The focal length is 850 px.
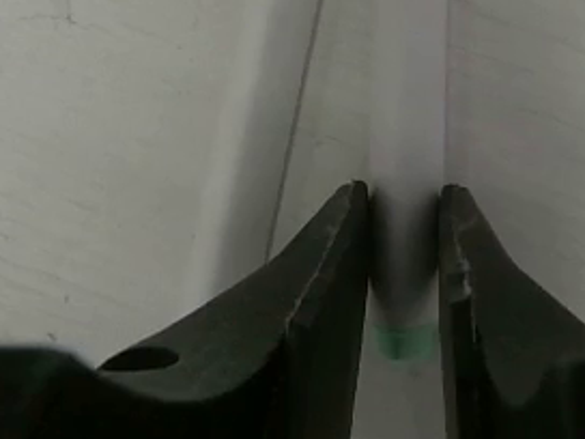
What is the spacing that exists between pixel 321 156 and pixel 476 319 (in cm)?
6.8

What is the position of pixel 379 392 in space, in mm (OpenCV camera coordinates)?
(16, 31, 157)

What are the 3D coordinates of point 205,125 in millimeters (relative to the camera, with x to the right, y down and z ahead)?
(-16, -17, 159)

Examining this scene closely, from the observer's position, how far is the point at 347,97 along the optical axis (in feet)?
0.485

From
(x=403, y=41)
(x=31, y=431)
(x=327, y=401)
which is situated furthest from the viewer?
(x=403, y=41)

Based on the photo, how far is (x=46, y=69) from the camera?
0.545 feet

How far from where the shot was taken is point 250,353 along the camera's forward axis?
0.271ft

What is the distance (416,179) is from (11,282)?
0.271 ft

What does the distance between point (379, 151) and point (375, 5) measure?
0.025 metres

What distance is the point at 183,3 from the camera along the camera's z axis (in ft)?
0.512

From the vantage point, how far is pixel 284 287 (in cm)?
10.2

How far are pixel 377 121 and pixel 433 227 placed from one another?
2.1cm

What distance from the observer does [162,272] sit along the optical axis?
6.53 inches

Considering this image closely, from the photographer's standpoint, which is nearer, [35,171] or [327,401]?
[327,401]

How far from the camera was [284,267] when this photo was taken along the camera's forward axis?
0.108 m

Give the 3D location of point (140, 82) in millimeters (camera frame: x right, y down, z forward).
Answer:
(-28, -26, 161)

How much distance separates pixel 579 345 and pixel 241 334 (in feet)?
0.110

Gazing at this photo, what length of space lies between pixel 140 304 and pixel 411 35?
7.3 centimetres

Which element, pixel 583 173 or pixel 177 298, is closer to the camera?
pixel 583 173

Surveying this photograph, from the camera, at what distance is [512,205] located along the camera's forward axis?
14.5 centimetres

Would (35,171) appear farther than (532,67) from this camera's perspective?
Yes

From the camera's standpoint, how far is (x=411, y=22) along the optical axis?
0.138 metres

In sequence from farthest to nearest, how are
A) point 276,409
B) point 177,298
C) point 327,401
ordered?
point 177,298 → point 327,401 → point 276,409
